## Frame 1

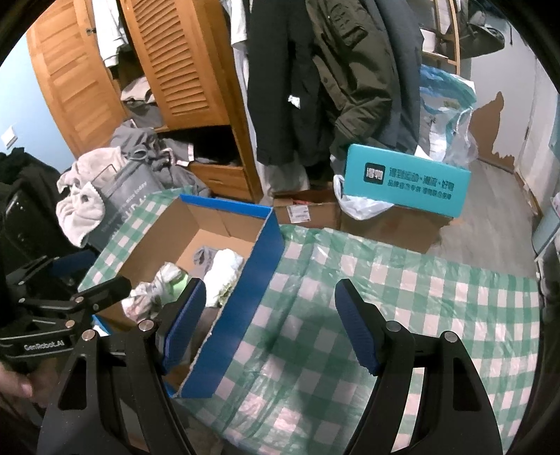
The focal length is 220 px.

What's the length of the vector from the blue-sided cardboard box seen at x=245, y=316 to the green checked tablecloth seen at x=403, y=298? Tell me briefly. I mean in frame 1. Estimated: 264 millimetres.
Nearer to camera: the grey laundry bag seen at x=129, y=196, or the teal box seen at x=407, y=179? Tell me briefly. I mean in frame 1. the teal box
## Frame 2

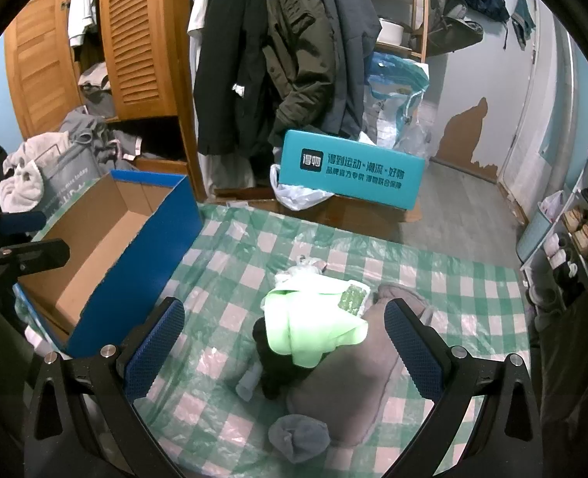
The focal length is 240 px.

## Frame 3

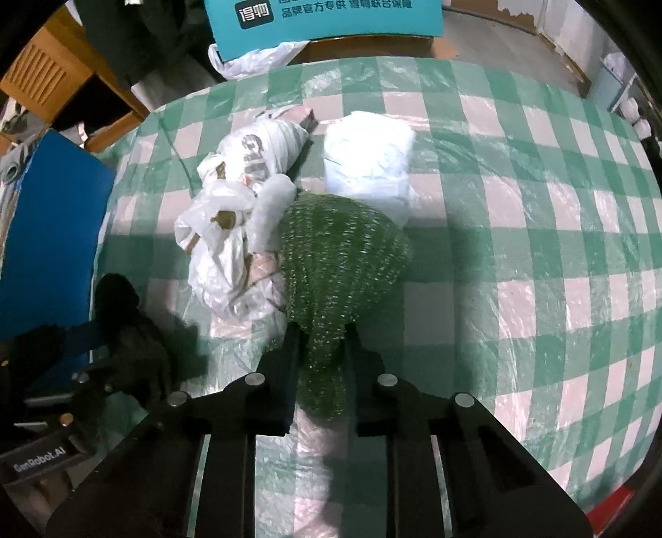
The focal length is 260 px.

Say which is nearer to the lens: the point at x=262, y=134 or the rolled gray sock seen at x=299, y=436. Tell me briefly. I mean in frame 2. the rolled gray sock seen at x=299, y=436
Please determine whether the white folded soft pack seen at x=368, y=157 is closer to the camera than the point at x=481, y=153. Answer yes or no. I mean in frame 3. yes
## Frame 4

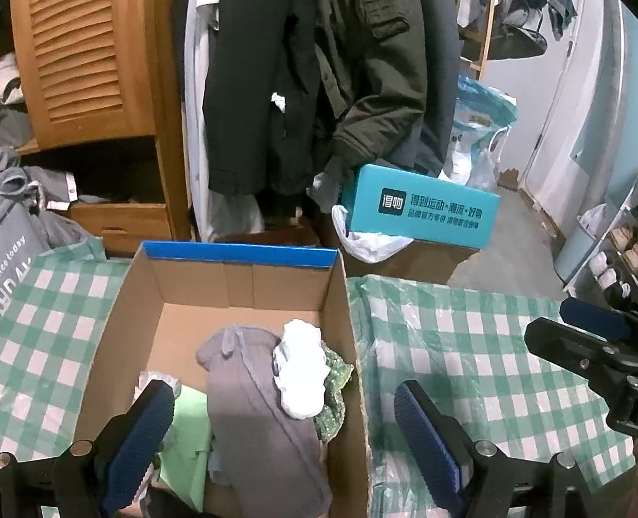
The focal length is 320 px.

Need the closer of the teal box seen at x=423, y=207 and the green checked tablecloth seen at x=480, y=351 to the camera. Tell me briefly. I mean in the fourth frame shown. Going with the green checked tablecloth.
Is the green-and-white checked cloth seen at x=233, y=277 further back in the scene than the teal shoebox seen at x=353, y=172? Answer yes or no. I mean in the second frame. no
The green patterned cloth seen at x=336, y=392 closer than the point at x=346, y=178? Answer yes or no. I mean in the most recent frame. yes
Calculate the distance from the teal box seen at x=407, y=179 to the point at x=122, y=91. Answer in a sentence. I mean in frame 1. My estimate is 1418 millimetres.
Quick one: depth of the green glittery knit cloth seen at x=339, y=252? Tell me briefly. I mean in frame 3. Approximately 102 millimetres.
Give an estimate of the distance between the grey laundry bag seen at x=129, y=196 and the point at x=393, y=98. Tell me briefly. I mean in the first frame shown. Estimated: 801 millimetres.
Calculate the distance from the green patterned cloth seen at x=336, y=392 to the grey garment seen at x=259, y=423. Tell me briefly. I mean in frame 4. Just about 75 millimetres.
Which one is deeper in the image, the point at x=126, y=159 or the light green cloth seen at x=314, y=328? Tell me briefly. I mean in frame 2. The point at x=126, y=159.
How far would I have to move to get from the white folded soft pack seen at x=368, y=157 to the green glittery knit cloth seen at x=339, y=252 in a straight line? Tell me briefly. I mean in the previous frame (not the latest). Close to 43 millimetres.
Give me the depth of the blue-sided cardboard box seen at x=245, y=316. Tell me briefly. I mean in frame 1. Maybe 305 millimetres.
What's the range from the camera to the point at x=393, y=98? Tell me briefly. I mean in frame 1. Maybe 367 millimetres.
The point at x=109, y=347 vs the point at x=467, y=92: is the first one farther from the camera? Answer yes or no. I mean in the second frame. no
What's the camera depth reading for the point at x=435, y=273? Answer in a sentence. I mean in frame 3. I'd say 135 millimetres.
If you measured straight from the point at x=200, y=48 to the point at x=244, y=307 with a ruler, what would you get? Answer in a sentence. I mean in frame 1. The distance is about 760 millimetres.
